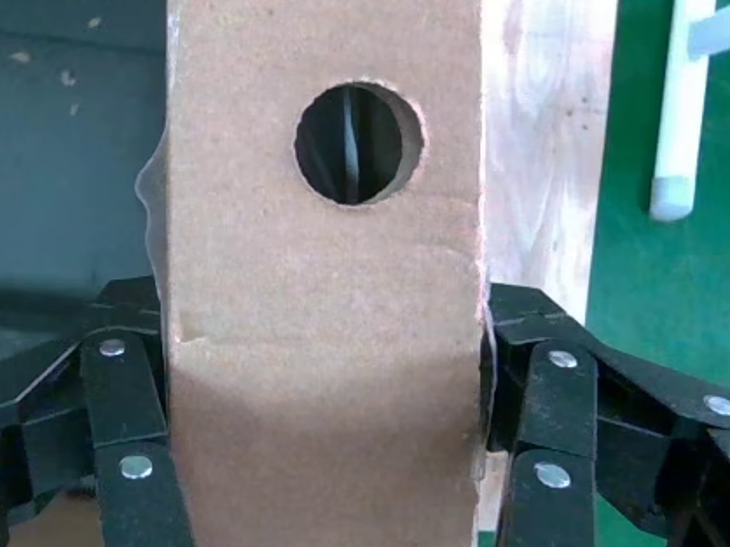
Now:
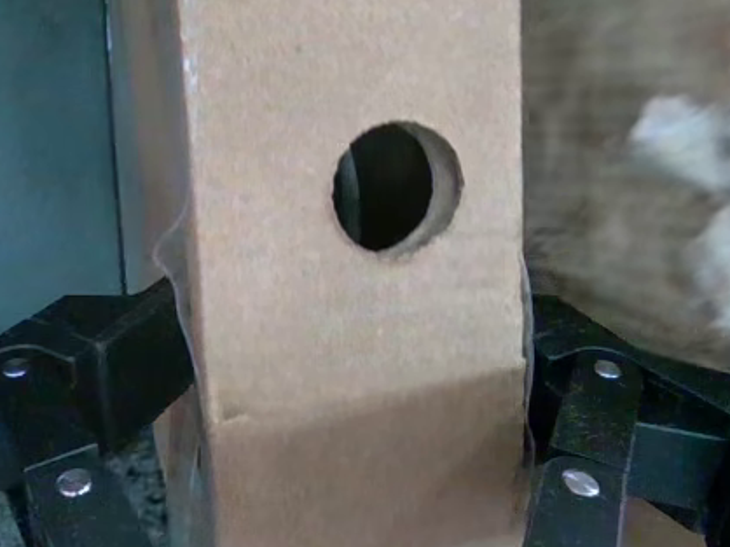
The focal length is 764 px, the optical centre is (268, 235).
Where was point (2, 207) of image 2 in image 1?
[120, 217]
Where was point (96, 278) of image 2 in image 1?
hidden
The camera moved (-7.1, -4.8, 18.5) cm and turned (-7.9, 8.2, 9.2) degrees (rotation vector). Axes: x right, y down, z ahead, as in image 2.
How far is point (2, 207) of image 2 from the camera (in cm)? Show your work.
Same point in image 1: (120, 217)
Lens distortion: small
Corrected for the turn = (120, 217) rotated by (7.9, -8.2, -9.2) degrees = (-9, 142)
Parallax in y = 142 − 207 = -65 px
Pixels from centre = 142 − 235 = -93 px
Depth = (focal length × move down − pixels from centre × move ahead) ÷ parallax = (764 × (-4.8) − (-93) × 18.5) ÷ (-65) = (-3667.2 − (-1720.5)) ÷ (-65) = -1946.7 ÷ (-65) = 29.9 cm
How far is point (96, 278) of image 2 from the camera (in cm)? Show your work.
Same point in image 1: hidden, so can't triangulate
Estimated depth ≈ 31.2 cm
